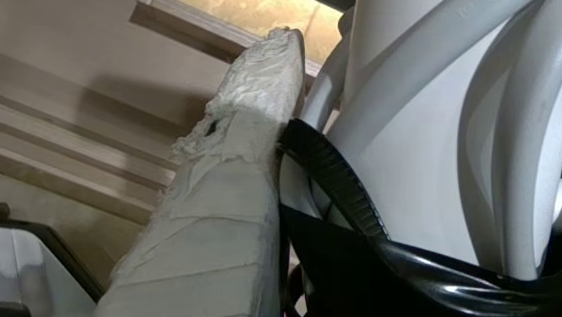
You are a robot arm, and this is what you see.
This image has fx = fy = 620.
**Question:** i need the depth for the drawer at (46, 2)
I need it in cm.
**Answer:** ~76.5 centimeters

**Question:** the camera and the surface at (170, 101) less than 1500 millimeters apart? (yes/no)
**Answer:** yes

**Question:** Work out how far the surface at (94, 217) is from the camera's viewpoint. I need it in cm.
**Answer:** ~101.2 centimeters

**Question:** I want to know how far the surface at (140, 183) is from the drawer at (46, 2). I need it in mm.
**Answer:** ~269 millimeters

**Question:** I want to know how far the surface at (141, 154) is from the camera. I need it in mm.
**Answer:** ~789 millimeters

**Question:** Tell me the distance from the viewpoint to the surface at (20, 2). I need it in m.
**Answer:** ~0.762 meters

